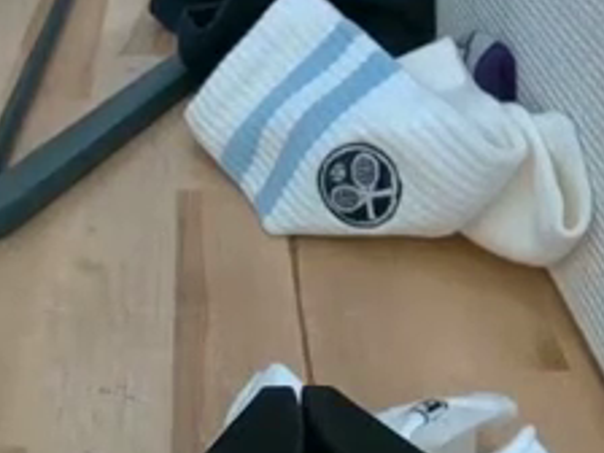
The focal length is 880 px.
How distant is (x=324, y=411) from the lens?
0.096m

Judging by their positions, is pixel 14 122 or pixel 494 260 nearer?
pixel 494 260

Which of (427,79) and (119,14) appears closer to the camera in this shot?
(427,79)

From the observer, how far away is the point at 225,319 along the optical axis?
12.28 inches

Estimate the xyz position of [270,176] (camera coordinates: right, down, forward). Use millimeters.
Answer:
(-13, -20, 355)

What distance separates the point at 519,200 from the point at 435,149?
1.33 inches

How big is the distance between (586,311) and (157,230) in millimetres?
165

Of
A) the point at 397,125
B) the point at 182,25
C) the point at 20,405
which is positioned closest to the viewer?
the point at 20,405

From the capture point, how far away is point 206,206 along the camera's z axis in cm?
36.8

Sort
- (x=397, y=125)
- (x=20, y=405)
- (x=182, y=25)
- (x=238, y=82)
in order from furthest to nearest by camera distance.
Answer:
(x=182, y=25) → (x=238, y=82) → (x=397, y=125) → (x=20, y=405)

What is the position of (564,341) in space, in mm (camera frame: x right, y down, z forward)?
(91, 40, 309)

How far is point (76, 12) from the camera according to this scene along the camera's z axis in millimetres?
520

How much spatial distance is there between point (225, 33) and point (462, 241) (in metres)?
0.159

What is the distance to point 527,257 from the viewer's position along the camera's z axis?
32.1 centimetres

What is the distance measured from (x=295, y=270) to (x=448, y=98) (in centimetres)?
8.5

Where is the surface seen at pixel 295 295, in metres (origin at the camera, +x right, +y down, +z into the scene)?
(-0.003, 0.026, 0.324)

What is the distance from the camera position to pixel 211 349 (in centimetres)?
30.0

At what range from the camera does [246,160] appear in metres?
0.370

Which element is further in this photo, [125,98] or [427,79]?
[125,98]

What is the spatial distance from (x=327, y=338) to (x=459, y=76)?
0.368ft

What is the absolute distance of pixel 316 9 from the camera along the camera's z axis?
1.209 feet

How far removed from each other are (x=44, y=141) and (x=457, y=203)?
19.8 centimetres

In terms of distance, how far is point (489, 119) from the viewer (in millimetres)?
312
